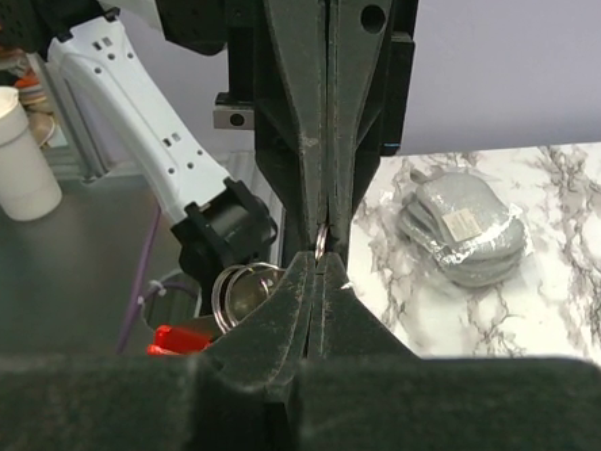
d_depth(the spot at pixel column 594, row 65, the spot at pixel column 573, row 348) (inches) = 7.7
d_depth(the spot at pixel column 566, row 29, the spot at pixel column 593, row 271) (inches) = 3.9
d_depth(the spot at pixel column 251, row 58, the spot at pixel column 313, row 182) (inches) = 2.1
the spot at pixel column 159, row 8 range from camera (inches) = 12.8
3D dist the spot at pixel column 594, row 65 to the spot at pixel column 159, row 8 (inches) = 25.2
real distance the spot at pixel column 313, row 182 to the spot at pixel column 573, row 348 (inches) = 18.2
